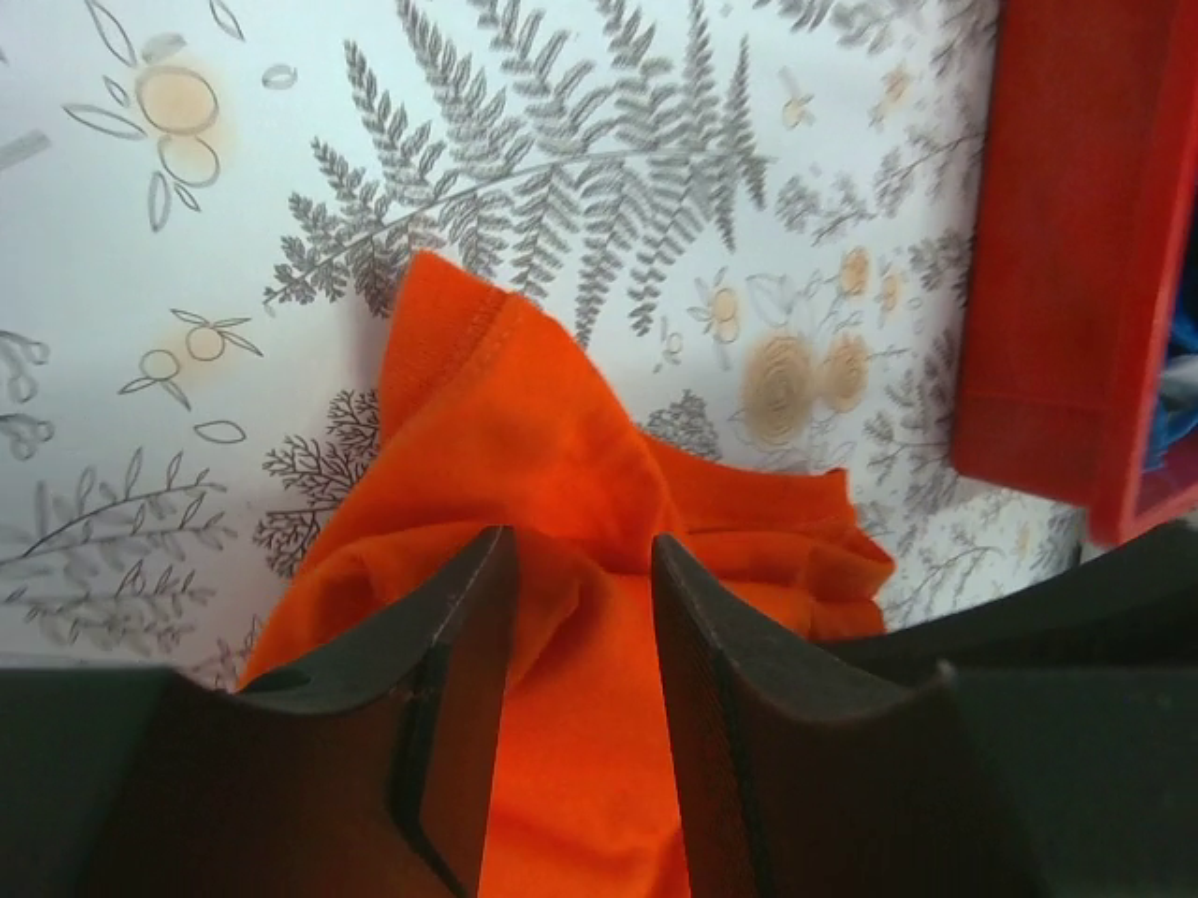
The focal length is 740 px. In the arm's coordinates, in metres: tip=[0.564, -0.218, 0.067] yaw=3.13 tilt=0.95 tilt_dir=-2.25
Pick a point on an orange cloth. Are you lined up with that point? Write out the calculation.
Orange cloth: pixel (506, 429)
Going straight down, the gripper lands at: (514, 521)
Gap right in the picture ~ -0.004 m
Gap up in the picture ~ 0.022 m
Picture right, in the arm's axes = (cos(yaw), sin(yaw)) = (cos(3.13), sin(3.13)) = (-1.000, 0.012)
Picture up, in the arm's axes = (-sin(yaw), cos(yaw)) = (-0.012, -1.000)
Move = gap right * picture right + gap up * picture up = -0.004 * (-1.000, 0.012) + 0.022 * (-0.012, -1.000) = (0.004, -0.022) m
Target = tip + move = (0.564, -0.218) + (0.004, -0.022) = (0.568, -0.240) m
Distance to move = sqrt(0.004**2 + (-0.022)**2) = 0.022 m
Lined up (within 0.02 m)? 0.022 >= 0.02, so no
